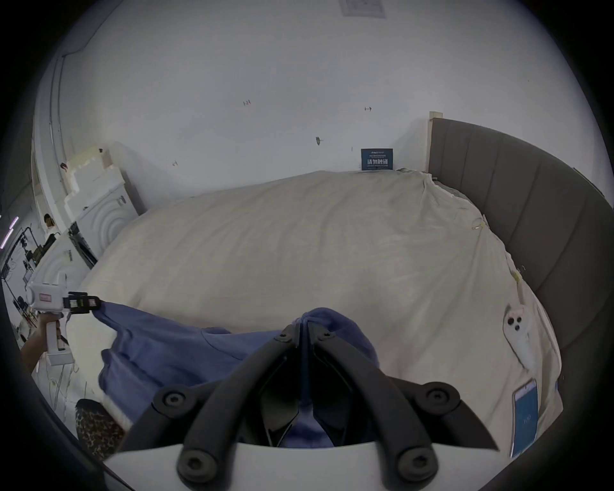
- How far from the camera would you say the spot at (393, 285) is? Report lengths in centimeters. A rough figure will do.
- 32 cm
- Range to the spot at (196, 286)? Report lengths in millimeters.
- 401 mm
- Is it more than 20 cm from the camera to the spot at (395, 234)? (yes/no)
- yes
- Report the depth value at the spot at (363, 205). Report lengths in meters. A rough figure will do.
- 0.57 m
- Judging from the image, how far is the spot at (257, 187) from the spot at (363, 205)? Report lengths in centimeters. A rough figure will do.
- 56 cm
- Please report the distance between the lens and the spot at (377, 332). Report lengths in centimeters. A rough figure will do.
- 27 cm
